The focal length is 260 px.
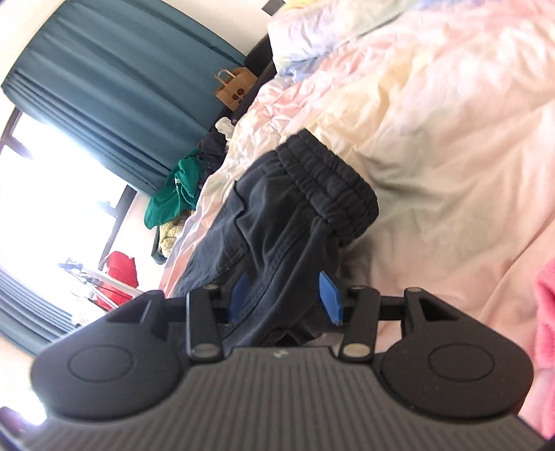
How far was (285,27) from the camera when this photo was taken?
76.3cm

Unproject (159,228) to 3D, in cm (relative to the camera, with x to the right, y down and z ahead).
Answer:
(-86.0, 7.9, 164.6)

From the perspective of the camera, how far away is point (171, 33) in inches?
60.40

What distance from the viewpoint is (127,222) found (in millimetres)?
1787

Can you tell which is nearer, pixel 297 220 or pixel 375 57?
pixel 297 220

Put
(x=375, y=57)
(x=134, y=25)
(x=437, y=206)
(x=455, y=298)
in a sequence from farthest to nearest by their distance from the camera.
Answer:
(x=134, y=25) → (x=375, y=57) → (x=437, y=206) → (x=455, y=298)

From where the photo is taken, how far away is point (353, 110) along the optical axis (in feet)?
1.30

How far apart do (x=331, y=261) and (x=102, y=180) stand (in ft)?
7.05

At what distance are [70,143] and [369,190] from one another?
2049 millimetres

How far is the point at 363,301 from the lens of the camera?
83mm

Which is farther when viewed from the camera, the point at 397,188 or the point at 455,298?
the point at 397,188

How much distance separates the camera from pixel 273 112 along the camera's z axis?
0.71m

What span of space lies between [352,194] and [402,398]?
160 mm

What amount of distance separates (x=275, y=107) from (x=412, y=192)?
576 mm

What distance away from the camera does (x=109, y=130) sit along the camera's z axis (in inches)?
58.18

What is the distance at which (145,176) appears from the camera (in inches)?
65.35

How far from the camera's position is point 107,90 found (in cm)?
140.0

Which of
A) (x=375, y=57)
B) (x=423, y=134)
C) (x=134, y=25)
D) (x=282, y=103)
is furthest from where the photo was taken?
(x=134, y=25)

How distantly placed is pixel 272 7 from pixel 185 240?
1.45 metres

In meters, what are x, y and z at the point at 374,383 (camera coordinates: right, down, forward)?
(0.020, 0.037, 0.045)

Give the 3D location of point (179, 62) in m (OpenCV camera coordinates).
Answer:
(-0.806, -1.200, 1.634)

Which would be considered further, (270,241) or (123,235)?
(123,235)

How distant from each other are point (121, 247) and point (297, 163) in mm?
2042
